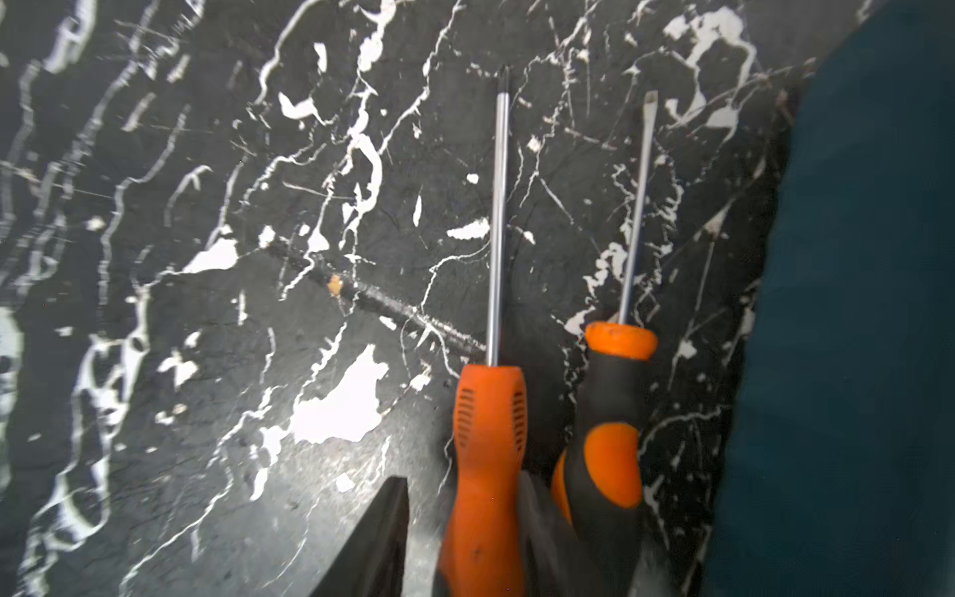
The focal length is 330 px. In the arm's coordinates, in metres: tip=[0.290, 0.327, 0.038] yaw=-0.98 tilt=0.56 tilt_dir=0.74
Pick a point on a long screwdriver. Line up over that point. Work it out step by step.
Long screwdriver: at (595, 488)
Going straight down, the gripper lands at: (465, 493)
Error right in the image ≈ 0.036 m
Error up in the image ≈ 0.003 m
Image right, in the arm's axes = (cos(yaw), sin(yaw)) = (cos(-0.98), sin(-0.98)) = (0.557, -0.830)
Image up, in the arm's axes = (-sin(yaw), cos(yaw)) = (0.830, 0.557)
Move = error right × image right + error up × image up = 0.036 × (0.557, -0.830) + 0.003 × (0.830, 0.557) = (0.023, -0.028) m
Goal = tip + move = (0.290, 0.327) + (0.023, -0.028) = (0.313, 0.299) m
Length of the move = √(0.023² + (-0.028)²) = 0.036 m
Lined up to begin with (within 0.02 m)? 0.036 ≥ 0.02, so no
